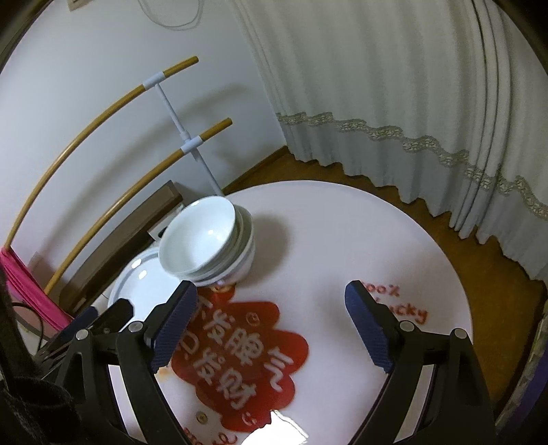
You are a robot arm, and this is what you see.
<question>Does the point at x=244, y=252 lie farther from the camera than the bowls at x=206, y=243? Write 1 for yes and 0 for no.</question>
<answer>0</answer>
<question>Does the point at x=214, y=376 lie farther from the camera than the point at x=148, y=307? Write 1 for yes and 0 for no.</question>
<answer>0</answer>
<question>Does the point at x=87, y=236 lie farther from the camera than the point at x=405, y=98? Write 1 for yes and 0 for no.</question>
<answer>1</answer>
<question>Does the point at x=186, y=370 lie farther from the camera than the point at x=132, y=340? Write 1 for yes and 0 for no.</question>
<answer>1</answer>
